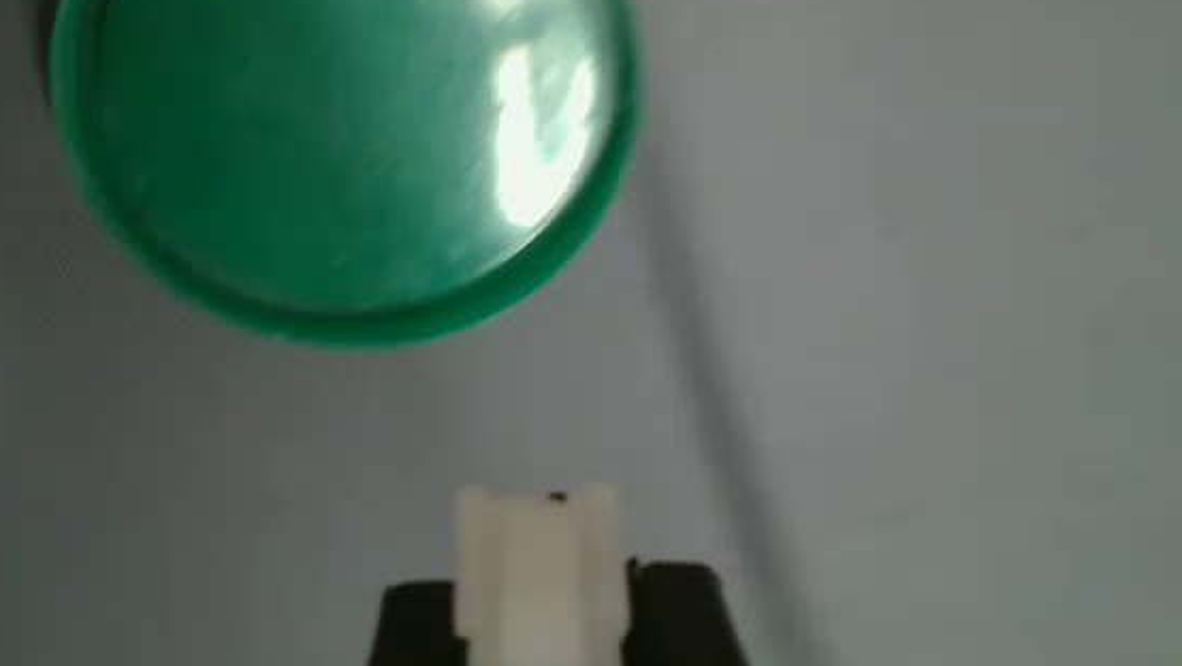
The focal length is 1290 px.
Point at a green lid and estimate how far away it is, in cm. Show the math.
Position in the image: (344, 67)
Opposite edges: (52, 71), (634, 71)
Span in the image = 634 - 52 = 582 px
True span ≈ 8.7 cm
Distance from the camera = focal length * true span / span in the image = 1290 * 8.7 / 582 = 19.3 cm
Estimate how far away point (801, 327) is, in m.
0.223
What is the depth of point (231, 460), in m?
0.223
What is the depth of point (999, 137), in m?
0.213
